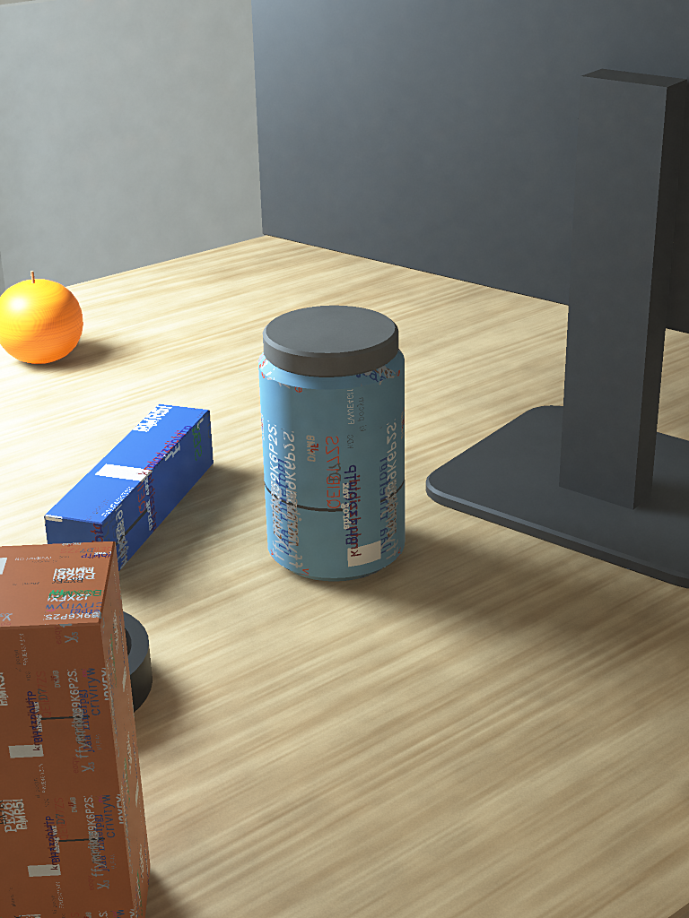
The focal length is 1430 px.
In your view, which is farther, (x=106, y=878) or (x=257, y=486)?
(x=257, y=486)

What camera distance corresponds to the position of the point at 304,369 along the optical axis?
805 millimetres

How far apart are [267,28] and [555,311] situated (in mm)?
401

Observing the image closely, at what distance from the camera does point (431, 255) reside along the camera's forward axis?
38.53 inches

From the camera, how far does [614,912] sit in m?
0.619

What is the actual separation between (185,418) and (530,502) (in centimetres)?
24.3

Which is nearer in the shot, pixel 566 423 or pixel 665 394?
pixel 566 423

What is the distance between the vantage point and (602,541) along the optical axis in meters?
0.884

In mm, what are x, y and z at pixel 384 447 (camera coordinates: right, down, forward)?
(23, -7, 834)

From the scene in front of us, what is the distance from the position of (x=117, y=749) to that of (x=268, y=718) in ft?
0.668

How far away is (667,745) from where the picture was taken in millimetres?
720

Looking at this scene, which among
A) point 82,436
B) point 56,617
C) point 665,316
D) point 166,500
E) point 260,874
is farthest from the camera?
point 82,436

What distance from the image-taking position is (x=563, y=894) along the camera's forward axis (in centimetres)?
62.9

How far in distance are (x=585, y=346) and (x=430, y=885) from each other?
385 millimetres

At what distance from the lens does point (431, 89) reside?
0.929m

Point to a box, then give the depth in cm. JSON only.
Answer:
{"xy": [135, 482], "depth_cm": 89.6}

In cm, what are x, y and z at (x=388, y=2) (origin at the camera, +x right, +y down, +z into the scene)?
(2.8, -29.7, 92.5)

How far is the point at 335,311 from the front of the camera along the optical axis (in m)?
0.857
